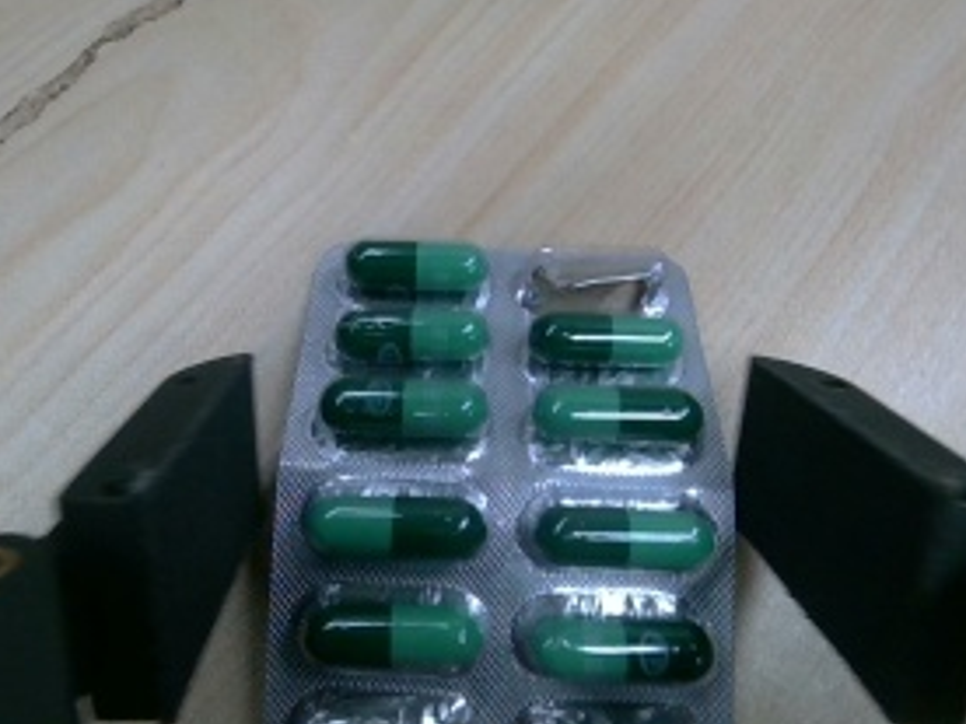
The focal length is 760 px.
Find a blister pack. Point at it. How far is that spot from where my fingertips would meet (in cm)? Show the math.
Where the fingertips would meet: at (495, 404), depth ≈ 11.4 cm
Blister pack: at (495, 512), depth ≈ 9.6 cm
Ahead = object depth - fingertip depth = 9.6 - 11.4 = -1.8 cm
Right of the fingertips ≈ -0.1 cm
Down from the fingertips ≈ 1.3 cm
Distance = √(ahead² + right² + down²) = √((-1.8)² + (-0.1)² + 1.3²) = 2.2 cm
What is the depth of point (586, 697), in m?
0.08
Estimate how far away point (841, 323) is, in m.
0.12
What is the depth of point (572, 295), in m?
0.11
